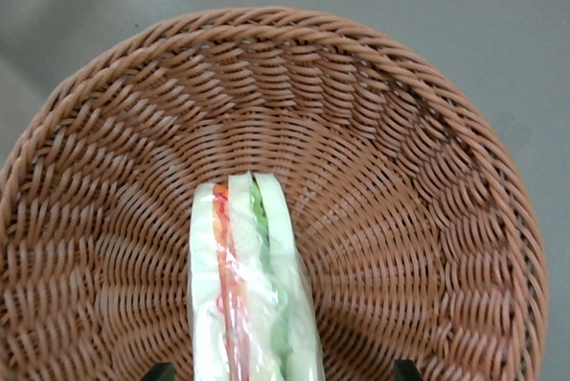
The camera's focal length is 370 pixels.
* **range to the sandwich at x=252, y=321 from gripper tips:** 0.9 in.
